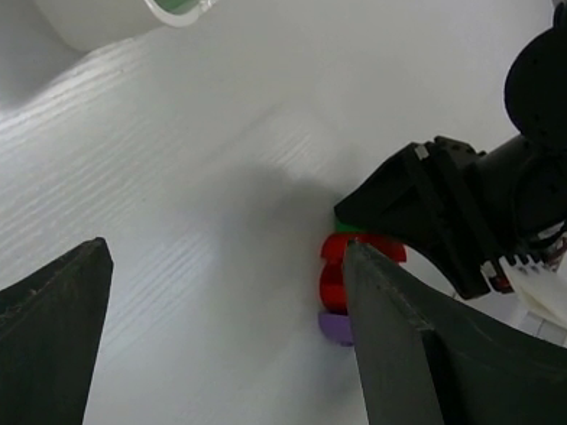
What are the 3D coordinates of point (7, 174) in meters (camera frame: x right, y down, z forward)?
(-0.128, -0.018, 0.255)

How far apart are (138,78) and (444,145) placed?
185 millimetres

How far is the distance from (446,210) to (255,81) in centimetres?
14.6

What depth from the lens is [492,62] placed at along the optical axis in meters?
0.630

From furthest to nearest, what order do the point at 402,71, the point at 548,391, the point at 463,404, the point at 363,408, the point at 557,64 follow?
1. the point at 402,71
2. the point at 363,408
3. the point at 557,64
4. the point at 463,404
5. the point at 548,391

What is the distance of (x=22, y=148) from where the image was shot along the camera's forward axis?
26.0 cm

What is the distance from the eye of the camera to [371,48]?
0.465m

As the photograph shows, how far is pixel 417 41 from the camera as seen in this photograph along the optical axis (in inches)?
20.41

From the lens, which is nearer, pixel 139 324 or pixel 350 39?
pixel 139 324

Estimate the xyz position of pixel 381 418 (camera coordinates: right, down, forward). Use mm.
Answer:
(19, 41, 115)

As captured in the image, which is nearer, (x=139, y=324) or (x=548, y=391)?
(x=548, y=391)

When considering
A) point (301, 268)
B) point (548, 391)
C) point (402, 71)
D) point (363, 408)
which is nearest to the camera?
point (548, 391)

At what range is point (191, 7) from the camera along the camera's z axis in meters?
0.223

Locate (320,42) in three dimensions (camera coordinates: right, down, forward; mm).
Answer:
(27, -127, 419)

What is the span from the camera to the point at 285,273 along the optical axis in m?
0.385

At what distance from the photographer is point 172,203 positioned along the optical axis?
32.1 cm

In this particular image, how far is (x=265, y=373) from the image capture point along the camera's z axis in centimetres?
36.9

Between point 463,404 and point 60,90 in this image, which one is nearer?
point 463,404

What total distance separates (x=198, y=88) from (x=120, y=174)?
7.6 centimetres

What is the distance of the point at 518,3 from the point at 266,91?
46.7 cm

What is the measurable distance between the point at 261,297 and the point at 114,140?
139 mm

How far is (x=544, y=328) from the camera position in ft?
1.020

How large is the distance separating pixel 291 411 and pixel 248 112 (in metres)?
0.200
